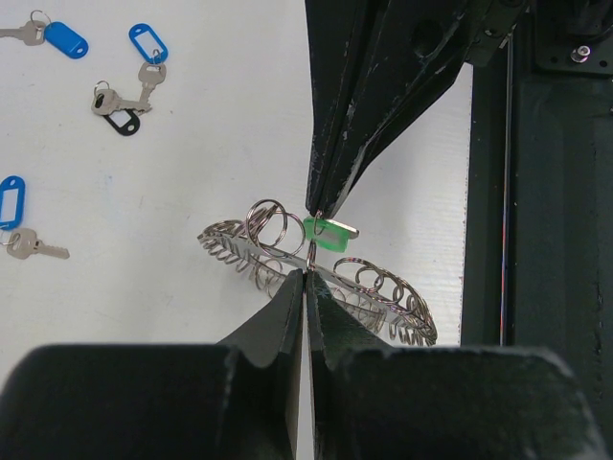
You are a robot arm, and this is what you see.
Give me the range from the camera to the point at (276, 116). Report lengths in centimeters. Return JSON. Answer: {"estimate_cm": 32.5}
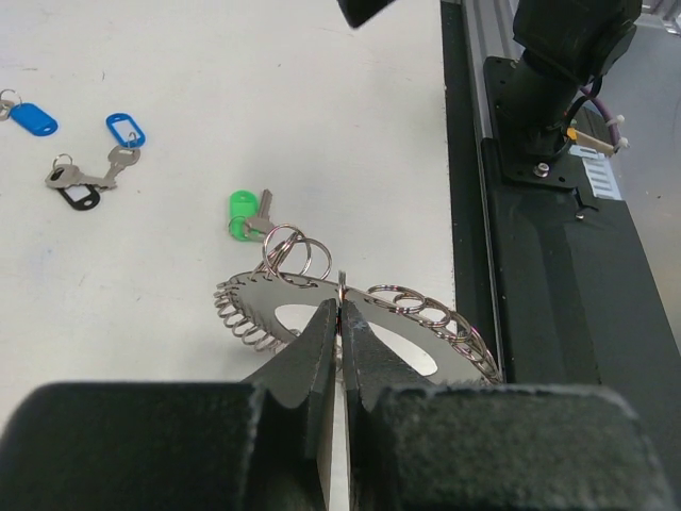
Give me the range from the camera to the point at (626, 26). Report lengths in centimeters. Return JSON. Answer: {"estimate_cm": 31.1}
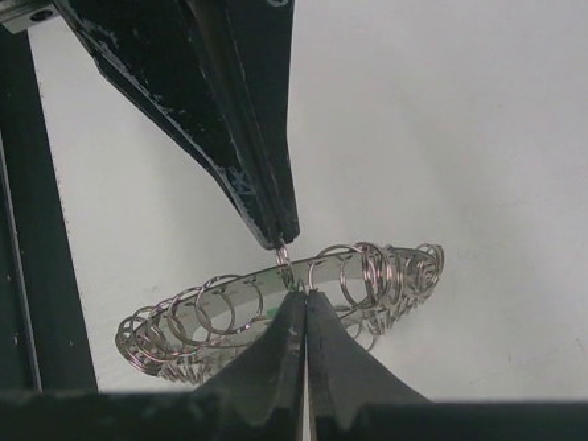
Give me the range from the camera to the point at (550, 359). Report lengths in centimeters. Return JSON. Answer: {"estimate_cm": 28.6}
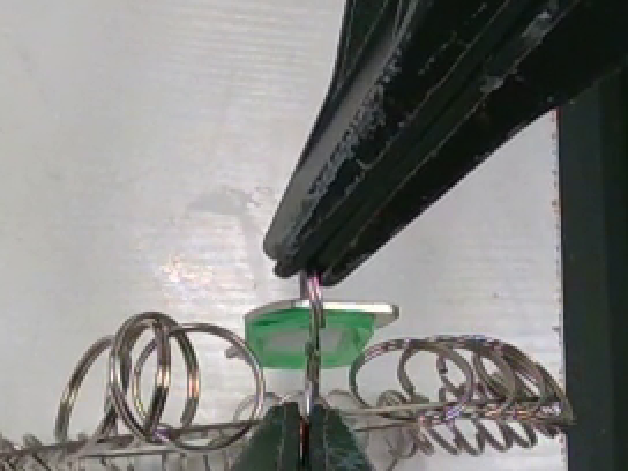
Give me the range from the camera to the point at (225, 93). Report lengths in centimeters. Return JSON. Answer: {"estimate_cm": 32.0}
